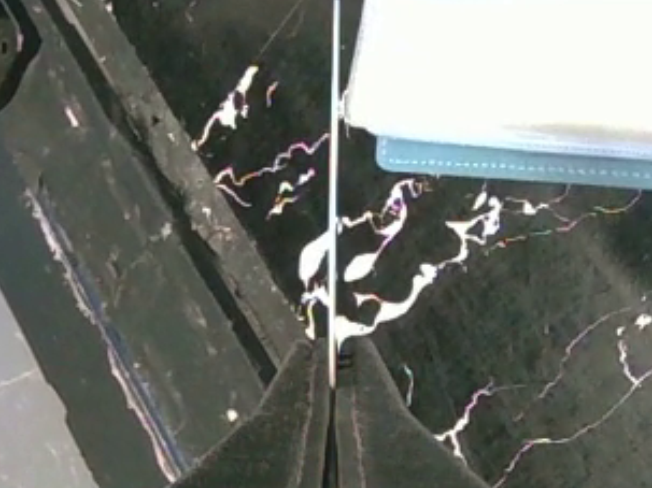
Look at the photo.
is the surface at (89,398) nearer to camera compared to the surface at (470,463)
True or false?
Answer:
False.
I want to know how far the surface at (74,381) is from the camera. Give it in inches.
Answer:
16.7 in.
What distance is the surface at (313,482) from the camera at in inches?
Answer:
3.5 in.
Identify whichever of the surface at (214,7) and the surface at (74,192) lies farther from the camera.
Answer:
The surface at (74,192).
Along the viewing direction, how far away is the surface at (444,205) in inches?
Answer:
11.2 in.
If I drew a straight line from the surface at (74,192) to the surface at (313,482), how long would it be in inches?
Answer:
13.7 in.
